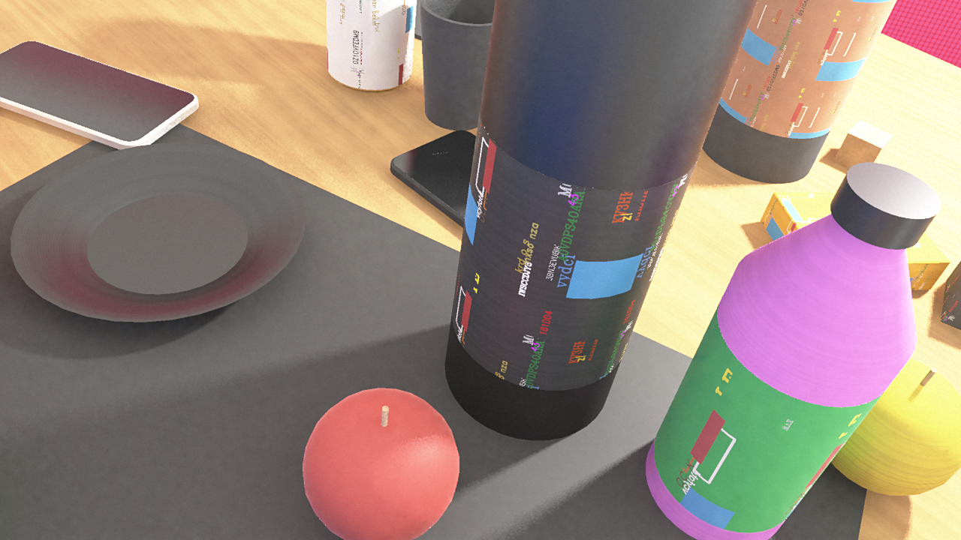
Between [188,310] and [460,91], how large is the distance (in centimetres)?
25.1

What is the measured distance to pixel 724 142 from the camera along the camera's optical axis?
570 millimetres

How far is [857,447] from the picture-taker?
1.161 ft

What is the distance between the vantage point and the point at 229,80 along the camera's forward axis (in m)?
0.584

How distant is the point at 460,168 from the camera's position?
1.714ft

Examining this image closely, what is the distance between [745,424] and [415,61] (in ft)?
1.447

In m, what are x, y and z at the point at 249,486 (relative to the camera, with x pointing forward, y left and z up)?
(0.343, 0.102, -0.096)

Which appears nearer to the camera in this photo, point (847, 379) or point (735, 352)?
point (847, 379)

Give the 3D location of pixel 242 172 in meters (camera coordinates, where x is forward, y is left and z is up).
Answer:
(0.481, 0.148, 0.060)

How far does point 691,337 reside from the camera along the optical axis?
44.5cm

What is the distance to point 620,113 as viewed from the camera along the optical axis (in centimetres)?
25.3

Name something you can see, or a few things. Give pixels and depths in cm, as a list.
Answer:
- plate (158, 232): 44.8 cm
- bottle (793, 361): 26.9 cm

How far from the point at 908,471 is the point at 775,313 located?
0.136m

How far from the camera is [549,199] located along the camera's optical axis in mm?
281

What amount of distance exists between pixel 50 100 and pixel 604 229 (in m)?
0.423

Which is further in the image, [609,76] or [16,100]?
[16,100]

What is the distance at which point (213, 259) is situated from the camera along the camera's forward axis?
17.23 inches

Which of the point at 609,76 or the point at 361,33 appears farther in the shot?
the point at 361,33
